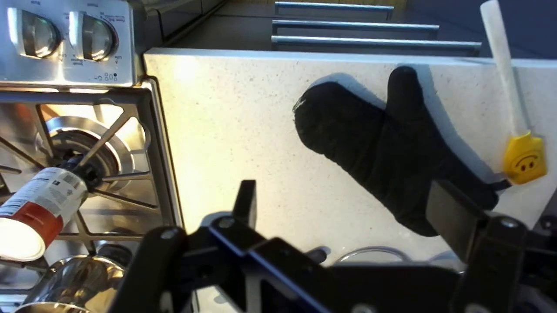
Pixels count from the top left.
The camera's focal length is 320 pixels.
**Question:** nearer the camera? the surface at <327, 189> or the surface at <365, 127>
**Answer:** The surface at <365, 127>

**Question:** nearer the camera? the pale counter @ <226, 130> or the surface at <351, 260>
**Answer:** The pale counter @ <226, 130>

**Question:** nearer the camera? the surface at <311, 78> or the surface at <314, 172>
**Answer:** The surface at <311, 78>

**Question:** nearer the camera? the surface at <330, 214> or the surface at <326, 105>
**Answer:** The surface at <326, 105>

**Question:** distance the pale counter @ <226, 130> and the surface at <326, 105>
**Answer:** 0.158 m

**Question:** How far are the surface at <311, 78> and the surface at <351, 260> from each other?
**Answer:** 0.382 m

